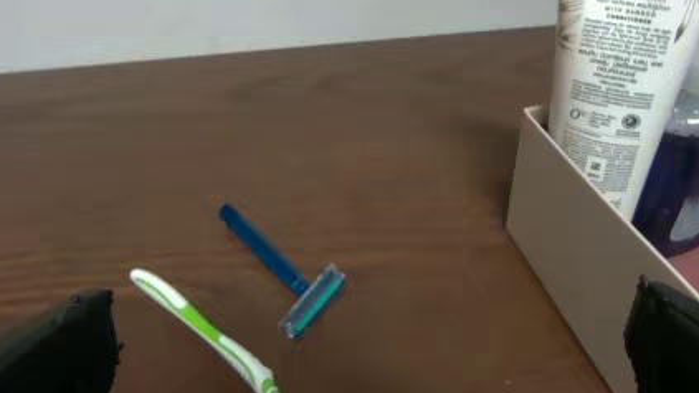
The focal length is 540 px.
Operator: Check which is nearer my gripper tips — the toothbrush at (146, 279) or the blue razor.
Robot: blue razor
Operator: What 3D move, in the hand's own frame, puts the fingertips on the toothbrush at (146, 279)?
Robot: left: 12.5 cm; down: 14.5 cm; forward: 16.7 cm
